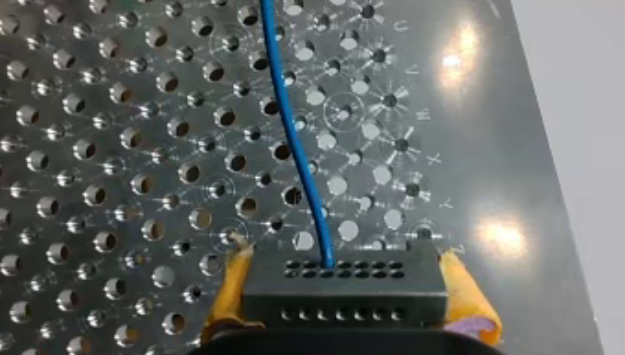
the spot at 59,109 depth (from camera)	24.1 cm.
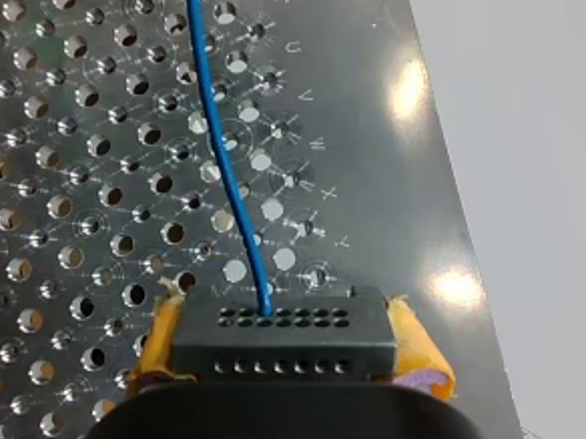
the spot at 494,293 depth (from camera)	24.3 cm.
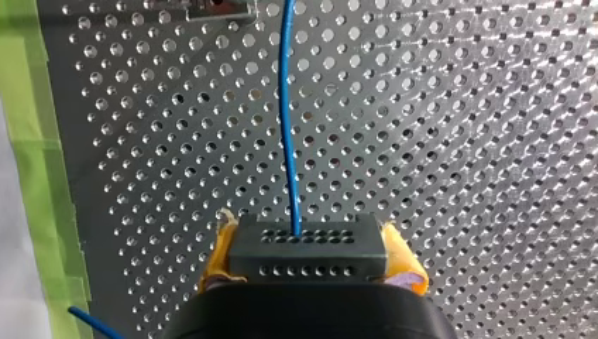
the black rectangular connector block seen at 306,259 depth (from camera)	11.6 cm.
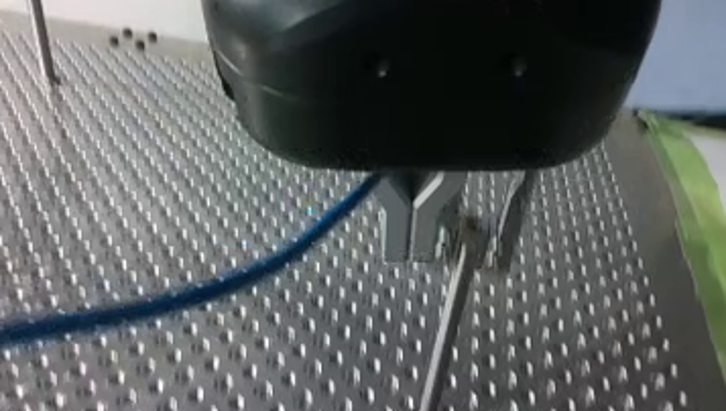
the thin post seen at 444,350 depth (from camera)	26.3 cm.
